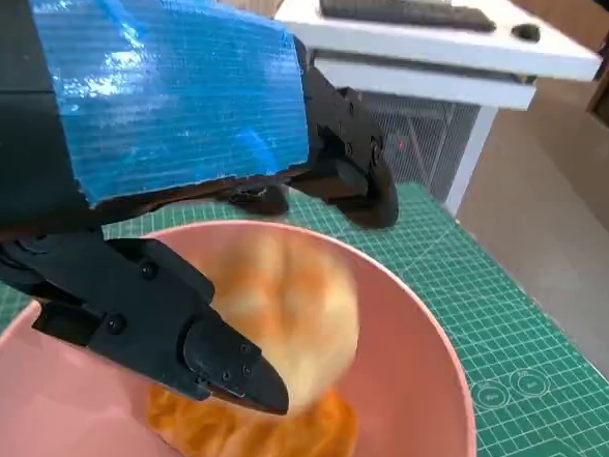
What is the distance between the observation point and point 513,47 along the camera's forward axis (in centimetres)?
90.8

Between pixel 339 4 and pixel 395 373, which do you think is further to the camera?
pixel 339 4

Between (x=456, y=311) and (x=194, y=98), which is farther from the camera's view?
(x=456, y=311)

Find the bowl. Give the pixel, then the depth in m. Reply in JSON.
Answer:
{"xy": [441, 344], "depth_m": 0.191}

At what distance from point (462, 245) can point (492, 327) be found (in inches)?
4.14

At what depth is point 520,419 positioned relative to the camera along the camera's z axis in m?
0.261

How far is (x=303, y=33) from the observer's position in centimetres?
93.2

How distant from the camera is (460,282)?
0.362m

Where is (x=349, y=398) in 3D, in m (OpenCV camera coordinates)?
(0.025, 0.094, 0.222)

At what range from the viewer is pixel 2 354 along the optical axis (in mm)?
161

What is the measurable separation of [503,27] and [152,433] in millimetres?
1199

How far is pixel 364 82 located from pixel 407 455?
3.088 ft

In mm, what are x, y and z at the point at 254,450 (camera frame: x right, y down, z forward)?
(-23, 101, 182)

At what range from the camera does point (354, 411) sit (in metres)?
0.216

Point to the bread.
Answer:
(288, 303)

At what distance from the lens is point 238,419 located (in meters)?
0.189

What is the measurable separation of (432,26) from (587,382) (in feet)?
3.053

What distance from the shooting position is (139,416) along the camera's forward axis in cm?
21.3

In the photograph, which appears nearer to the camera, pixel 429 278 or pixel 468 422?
pixel 468 422
